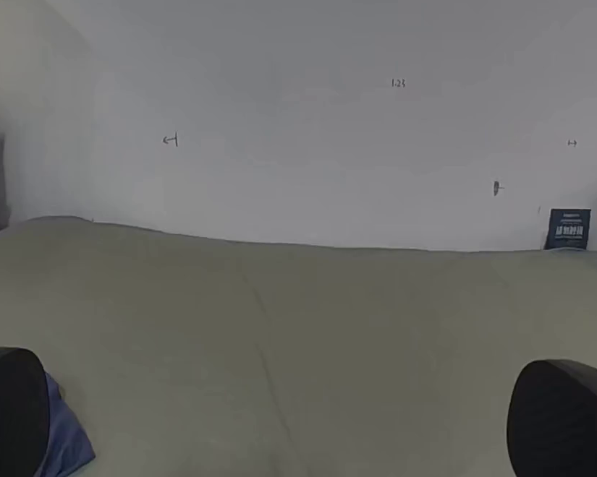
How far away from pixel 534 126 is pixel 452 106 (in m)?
0.287

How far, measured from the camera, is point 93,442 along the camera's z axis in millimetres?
414

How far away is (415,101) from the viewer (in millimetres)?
1083

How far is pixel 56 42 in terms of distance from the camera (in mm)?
1031

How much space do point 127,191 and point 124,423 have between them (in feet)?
2.850

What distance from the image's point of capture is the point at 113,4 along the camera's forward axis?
39.22 inches

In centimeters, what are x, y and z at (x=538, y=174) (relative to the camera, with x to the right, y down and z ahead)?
(75.9, -17.5, 114.5)

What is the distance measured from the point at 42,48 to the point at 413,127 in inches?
46.63

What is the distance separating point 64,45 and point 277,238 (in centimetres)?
89.9

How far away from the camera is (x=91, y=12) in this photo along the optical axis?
1.003 m

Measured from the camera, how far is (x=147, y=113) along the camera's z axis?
1.103 metres

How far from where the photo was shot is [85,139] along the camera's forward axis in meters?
1.129

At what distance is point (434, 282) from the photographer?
938mm

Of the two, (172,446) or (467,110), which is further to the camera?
(467,110)

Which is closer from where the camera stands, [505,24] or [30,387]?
[30,387]

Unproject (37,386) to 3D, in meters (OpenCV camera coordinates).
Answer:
(-0.062, 0.039, 0.083)

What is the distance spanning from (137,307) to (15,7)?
1.105m

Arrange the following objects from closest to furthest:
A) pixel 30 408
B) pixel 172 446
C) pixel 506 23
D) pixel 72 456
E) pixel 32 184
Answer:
1. pixel 30 408
2. pixel 72 456
3. pixel 172 446
4. pixel 506 23
5. pixel 32 184

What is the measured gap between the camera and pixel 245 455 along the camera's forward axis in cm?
44.0

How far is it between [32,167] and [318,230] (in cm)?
95.8

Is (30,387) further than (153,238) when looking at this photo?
No

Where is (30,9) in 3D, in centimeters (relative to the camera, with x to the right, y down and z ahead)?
(-87.5, -70.9, 99.0)

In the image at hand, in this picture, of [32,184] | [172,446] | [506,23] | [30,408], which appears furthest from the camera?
[32,184]
